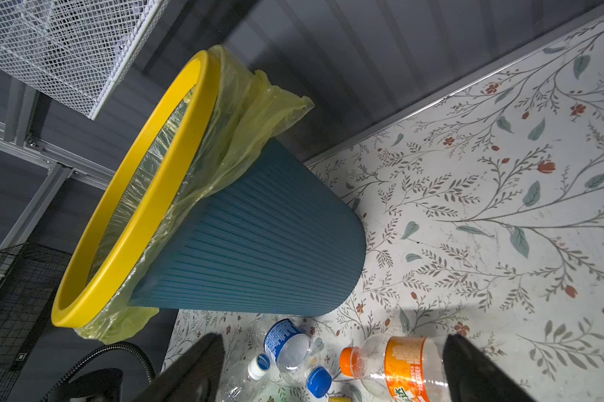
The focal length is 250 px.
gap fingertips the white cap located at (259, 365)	340mm
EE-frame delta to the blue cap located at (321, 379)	14mm to the left, 248mm down, 133mm forward
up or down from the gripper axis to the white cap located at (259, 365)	down
